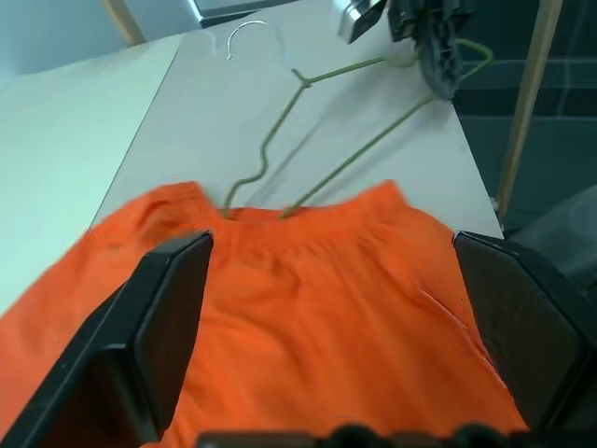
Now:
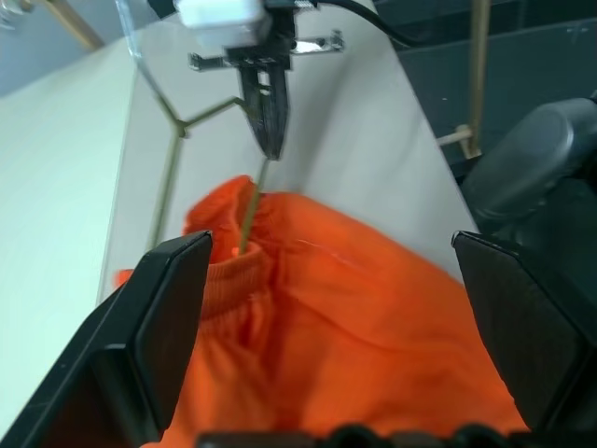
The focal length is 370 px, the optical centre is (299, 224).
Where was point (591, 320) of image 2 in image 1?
on the gripper
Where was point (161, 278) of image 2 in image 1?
on the gripper
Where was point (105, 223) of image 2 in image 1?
[87, 212]
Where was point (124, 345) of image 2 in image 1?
on the gripper
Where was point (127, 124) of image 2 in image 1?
[141, 118]
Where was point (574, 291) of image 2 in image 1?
on the gripper
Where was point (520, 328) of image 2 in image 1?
on the gripper
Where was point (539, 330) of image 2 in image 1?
on the gripper
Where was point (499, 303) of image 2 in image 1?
on the gripper
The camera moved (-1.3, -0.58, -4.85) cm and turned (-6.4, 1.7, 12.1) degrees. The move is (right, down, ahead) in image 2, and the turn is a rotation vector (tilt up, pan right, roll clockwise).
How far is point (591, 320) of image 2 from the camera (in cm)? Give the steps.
Match in image 1: it moves with the camera, so can't triangulate
Depth by eye ≈ 6.1 cm
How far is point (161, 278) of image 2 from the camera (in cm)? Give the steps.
Match in image 1: it moves with the camera, so can't triangulate
Depth by eye ≈ 7.2 cm
